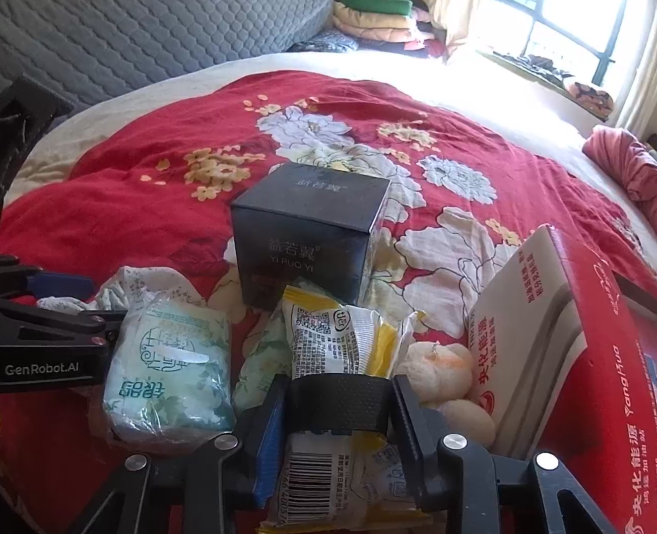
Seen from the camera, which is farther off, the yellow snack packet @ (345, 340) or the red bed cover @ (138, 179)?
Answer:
The red bed cover
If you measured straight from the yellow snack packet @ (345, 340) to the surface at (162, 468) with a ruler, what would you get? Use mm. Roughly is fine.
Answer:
81 mm
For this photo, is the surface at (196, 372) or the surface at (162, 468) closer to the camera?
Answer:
The surface at (162, 468)
